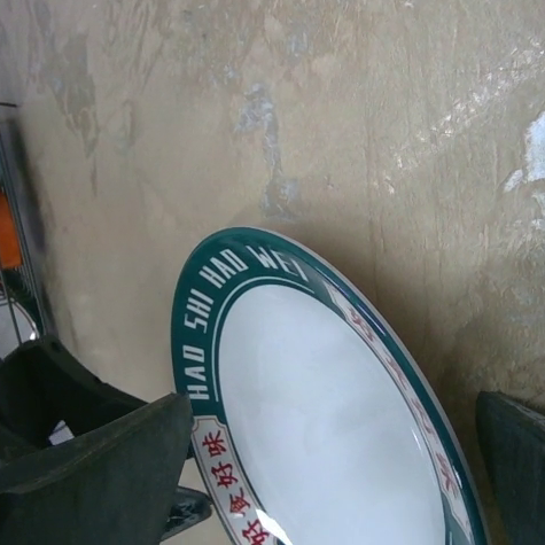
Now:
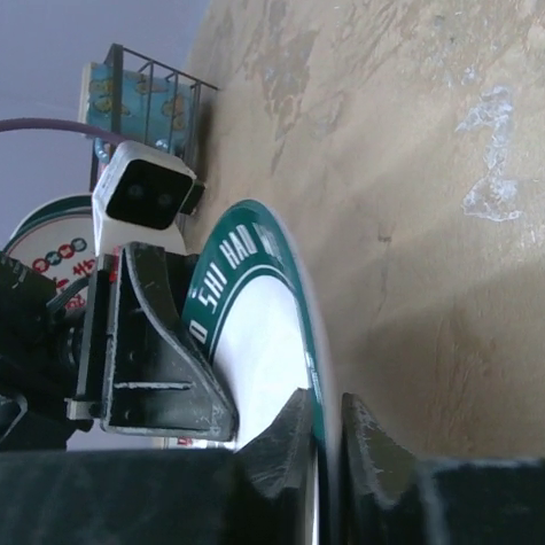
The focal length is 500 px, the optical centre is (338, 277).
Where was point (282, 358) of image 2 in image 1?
hidden
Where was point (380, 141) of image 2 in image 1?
[175, 150]
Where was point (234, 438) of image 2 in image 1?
hidden
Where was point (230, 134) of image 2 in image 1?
[44, 156]
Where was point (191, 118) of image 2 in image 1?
out of view
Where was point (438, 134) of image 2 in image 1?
[221, 138]
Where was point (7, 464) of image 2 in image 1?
on the gripper
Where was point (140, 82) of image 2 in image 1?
out of view
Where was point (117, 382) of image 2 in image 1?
out of view
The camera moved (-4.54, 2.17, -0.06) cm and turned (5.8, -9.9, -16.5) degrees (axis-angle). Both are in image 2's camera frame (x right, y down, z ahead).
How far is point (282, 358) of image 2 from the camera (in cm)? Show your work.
Match in image 1: hidden, so can't triangulate
Estimated depth ~ 18.9 cm
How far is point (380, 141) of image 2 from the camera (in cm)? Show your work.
Match in image 1: (175, 150)
Lens distortion: small
Without the rotation = (175, 150) rotated by (-5.8, 9.9, 16.5) degrees = (301, 179)
Shift in x = 301 - 380 = -79 px
Pixels from centre = 301 - 338 = -37 px
Depth = (focal length * move right - pixels from centre * move ahead) / shift = (500 * (-4.54) - (-37) * (-0.06)) / (-79) = (-2270 - 2.22) / (-79) = -2272.22 / (-79) = 28.8 cm
